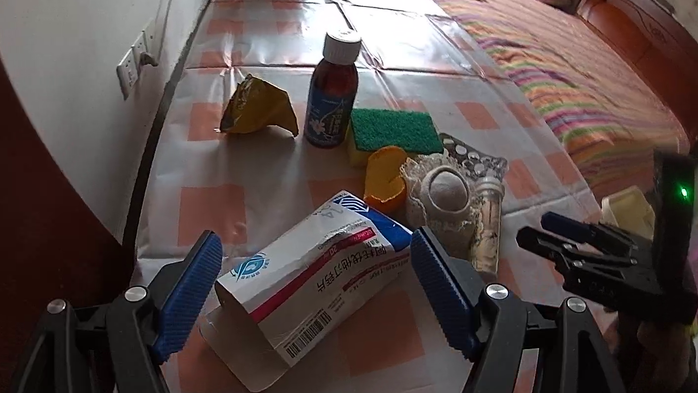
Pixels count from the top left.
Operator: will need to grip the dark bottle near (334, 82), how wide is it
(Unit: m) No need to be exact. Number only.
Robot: 0.04
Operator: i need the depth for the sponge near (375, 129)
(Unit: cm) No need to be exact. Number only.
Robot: 28
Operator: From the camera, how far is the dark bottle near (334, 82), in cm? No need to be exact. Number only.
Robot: 24
